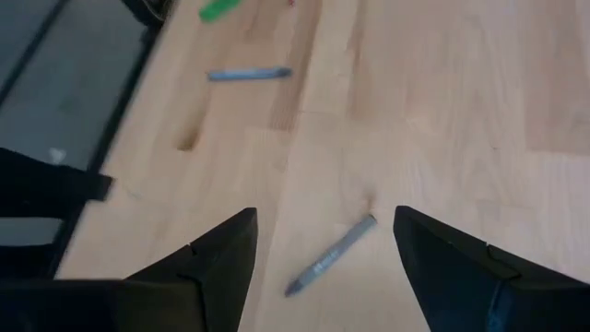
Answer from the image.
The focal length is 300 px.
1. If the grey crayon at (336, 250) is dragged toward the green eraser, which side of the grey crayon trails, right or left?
Right.
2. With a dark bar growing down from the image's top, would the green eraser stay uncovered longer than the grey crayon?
No.
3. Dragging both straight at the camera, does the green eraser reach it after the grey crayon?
Yes.
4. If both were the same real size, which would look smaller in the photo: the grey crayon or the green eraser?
The green eraser.
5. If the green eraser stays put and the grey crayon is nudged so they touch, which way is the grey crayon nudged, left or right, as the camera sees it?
Left.
